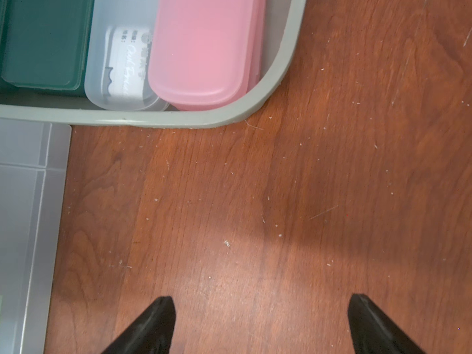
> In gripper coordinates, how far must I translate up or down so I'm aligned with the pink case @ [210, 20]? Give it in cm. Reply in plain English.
The gripper should go 11.3 cm up.
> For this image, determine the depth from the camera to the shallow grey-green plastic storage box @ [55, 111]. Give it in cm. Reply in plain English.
Estimated at 14.6 cm.
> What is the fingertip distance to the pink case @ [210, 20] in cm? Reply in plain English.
About 17.0 cm straight-line.
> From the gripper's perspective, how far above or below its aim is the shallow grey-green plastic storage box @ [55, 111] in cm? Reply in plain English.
Offset is 6.2 cm up.
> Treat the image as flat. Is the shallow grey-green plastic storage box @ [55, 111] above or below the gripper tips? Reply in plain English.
In the image, the shallow grey-green plastic storage box @ [55, 111] is above the gripper tips.
